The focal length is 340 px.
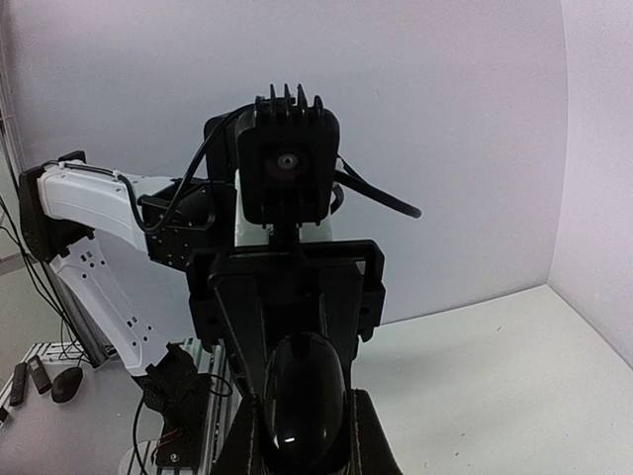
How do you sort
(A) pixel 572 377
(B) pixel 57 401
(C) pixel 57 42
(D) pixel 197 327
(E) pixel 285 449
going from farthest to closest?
(B) pixel 57 401 → (A) pixel 572 377 → (C) pixel 57 42 → (D) pixel 197 327 → (E) pixel 285 449

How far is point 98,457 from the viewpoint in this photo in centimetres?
41.2

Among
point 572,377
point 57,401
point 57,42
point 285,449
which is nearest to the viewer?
point 285,449

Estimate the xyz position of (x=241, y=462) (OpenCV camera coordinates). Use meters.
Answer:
(-0.015, 0.049, 0.062)

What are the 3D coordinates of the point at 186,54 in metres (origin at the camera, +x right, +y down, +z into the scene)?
(-0.187, -0.277, 0.442)

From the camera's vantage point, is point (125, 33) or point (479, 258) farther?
point (479, 258)

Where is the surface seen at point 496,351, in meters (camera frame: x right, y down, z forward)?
(0.341, 0.208, 0.536)

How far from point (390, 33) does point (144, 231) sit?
450 millimetres

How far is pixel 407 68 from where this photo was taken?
47.7cm

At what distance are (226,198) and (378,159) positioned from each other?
35.1 centimetres

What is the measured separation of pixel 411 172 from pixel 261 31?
332 millimetres

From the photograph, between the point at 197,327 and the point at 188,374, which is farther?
the point at 188,374

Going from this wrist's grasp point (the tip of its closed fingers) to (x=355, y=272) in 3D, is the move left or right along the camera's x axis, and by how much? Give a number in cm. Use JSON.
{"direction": "right", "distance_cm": 2.3}

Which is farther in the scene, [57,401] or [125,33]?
[57,401]

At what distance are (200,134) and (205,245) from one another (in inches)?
12.24

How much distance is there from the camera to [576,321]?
542mm

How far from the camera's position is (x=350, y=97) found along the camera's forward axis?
491 millimetres

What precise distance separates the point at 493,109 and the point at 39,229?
2.307 ft

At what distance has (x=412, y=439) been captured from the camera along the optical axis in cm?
42.0

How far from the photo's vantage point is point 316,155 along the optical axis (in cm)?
12.1

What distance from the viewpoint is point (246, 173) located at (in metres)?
0.12

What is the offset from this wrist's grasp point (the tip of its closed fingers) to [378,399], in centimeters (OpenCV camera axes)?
(11.2, 20.9, 40.9)

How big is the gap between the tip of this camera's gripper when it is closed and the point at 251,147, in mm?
88

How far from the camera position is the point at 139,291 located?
616 mm

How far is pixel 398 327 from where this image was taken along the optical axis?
65.4 centimetres

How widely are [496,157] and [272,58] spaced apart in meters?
0.42

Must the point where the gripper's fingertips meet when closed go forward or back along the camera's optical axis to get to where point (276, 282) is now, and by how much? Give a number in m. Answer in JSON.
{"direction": "forward", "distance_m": 0.070}
